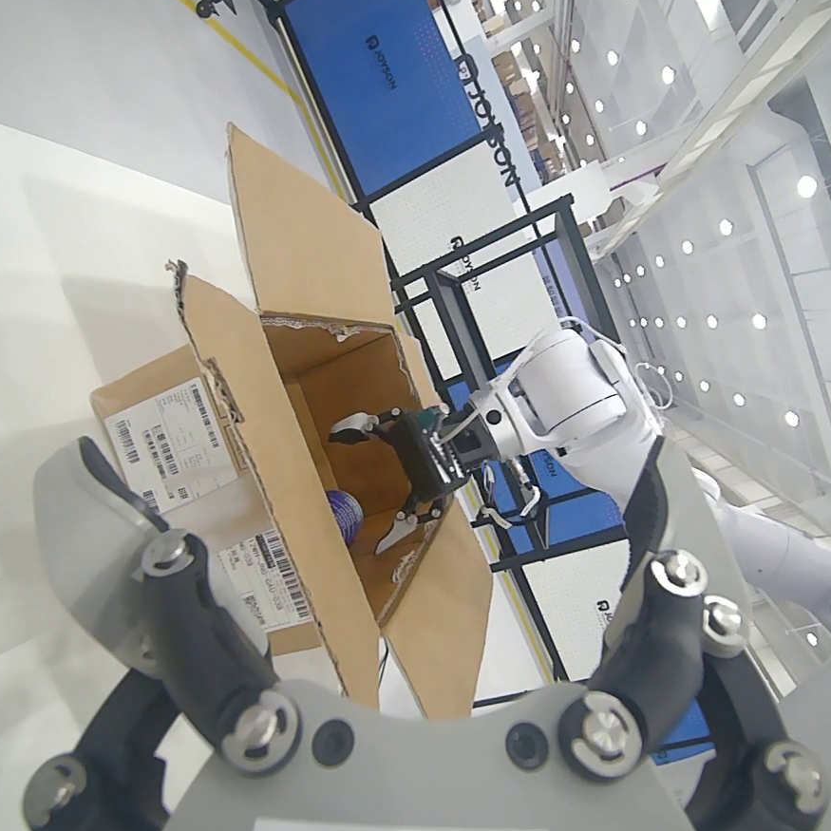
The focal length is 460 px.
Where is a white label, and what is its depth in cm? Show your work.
Position in the image: (169, 444)
Edges: (149, 399), (193, 498)
Apparent size = √((193 - 149)² + (498 - 399)²) = 108 px
Real size ≈ 7.6 cm
Distance from the camera = focal length × real size / apparent size = 460 × 7.6 / 108 = 32.4 cm
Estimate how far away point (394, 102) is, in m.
3.046
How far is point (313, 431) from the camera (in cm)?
61.9
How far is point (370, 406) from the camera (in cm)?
60.4
